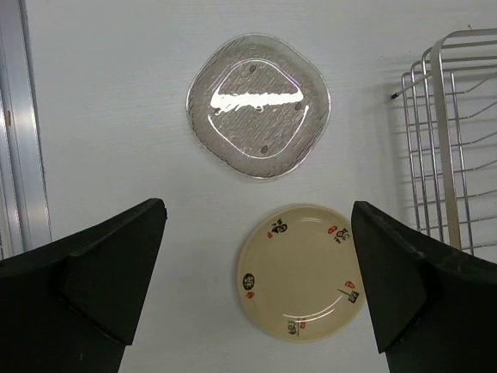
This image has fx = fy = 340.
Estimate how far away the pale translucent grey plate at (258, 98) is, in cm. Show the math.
Actual span ≈ 15.0 cm
Edges: (204, 64), (313, 146)
Span in the image = √((313 - 204)² + (146 - 64)²) = 136 px
Distance = focal length × actual span / span in the image = 340 × 15.0 / 136 = 37.5 cm
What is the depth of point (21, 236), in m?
0.360
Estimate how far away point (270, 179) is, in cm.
37.8
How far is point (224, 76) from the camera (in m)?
0.370
